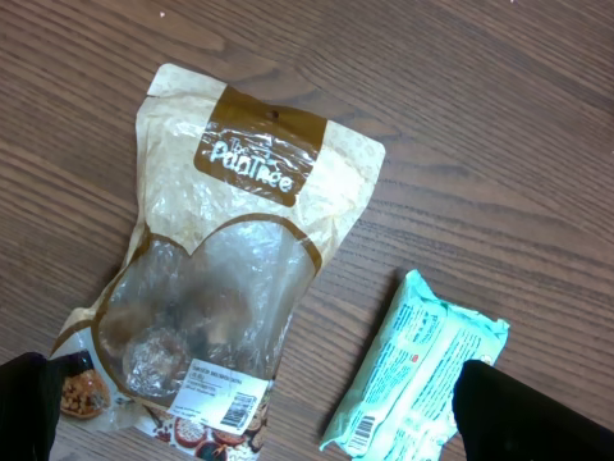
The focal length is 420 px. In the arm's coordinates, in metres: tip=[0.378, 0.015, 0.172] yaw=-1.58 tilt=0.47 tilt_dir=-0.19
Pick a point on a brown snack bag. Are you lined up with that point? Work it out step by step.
Brown snack bag: pixel (259, 173)
Going straight down, the gripper lands at: (228, 290)
Offset right in the picture ~ 0.018 m
Offset up in the picture ~ 0.070 m
Picture right, in the arm's axes = (cos(yaw), sin(yaw)) = (cos(-1.58), sin(-1.58)) = (-0.009, -1.000)
Picture up, in the arm's axes = (-sin(yaw), cos(yaw)) = (1.000, -0.009)
Move = offset right * picture right + offset up * picture up = 0.018 * (-0.009, -1.000) + 0.070 * (1.000, -0.009) = (0.070, -0.019) m
New position = tip + move = (0.378, 0.015) + (0.070, -0.019) = (0.448, -0.004) m
Distance to move = sqrt(0.070**2 + (-0.019)**2) = 0.073 m
Lined up (within 0.02 m)? 0.073 >= 0.02, so no
